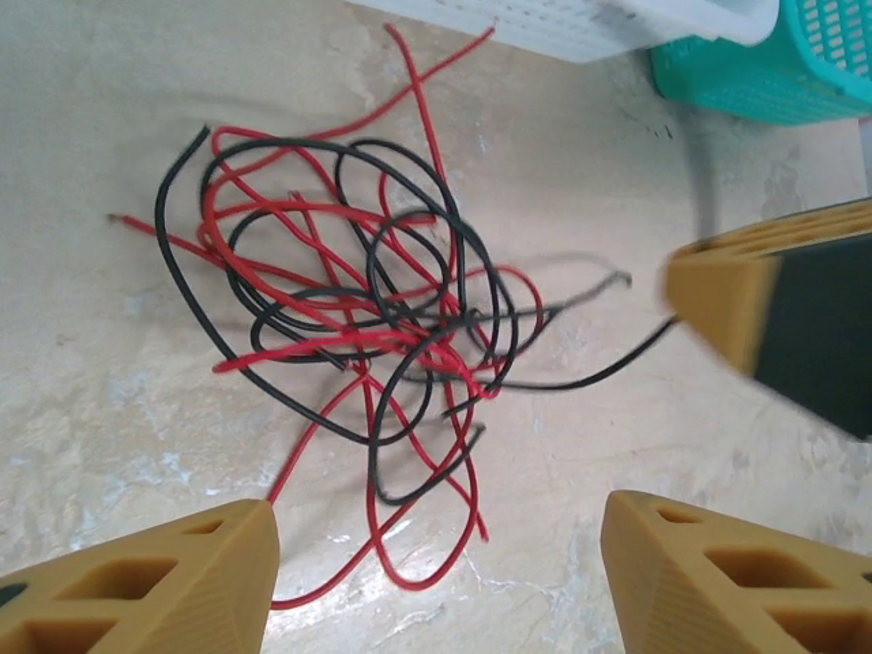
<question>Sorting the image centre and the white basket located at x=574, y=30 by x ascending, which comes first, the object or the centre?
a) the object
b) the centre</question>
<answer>b</answer>
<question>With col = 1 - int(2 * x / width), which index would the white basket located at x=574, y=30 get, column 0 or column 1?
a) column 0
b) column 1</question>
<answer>a</answer>
